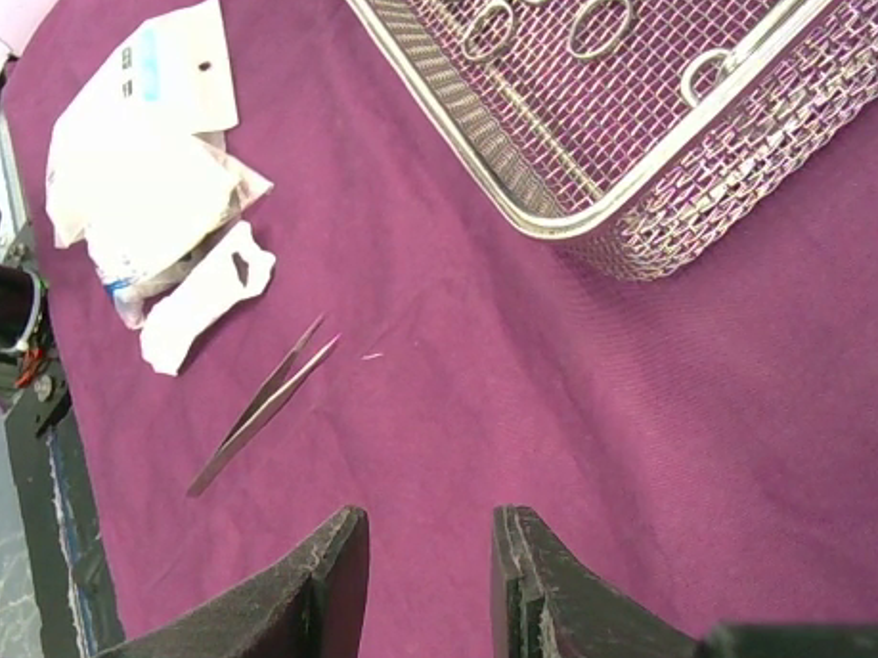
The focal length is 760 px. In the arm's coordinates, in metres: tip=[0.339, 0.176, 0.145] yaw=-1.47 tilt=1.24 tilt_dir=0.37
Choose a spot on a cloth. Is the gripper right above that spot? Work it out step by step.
Cloth: pixel (813, 427)
Going straight down, the gripper lands at: (667, 564)
Error right in the picture ~ 0.050 m
Error up in the picture ~ 0.038 m
Picture right, in the arm's axes = (cos(yaw), sin(yaw)) = (cos(-1.47), sin(-1.47)) = (0.101, -0.995)
Picture up, in the arm's axes = (-sin(yaw), cos(yaw)) = (0.995, 0.101)
Move = error right * picture right + error up * picture up = 0.050 * (0.101, -0.995) + 0.038 * (0.995, 0.101) = (0.043, -0.046) m
Goal = tip + move = (0.339, 0.176) + (0.043, -0.046) = (0.382, 0.130) m
Distance to move = sqrt(0.043**2 + (-0.046)**2) = 0.063 m
Lined up (within 0.02 m)? 0.063 >= 0.02, so no
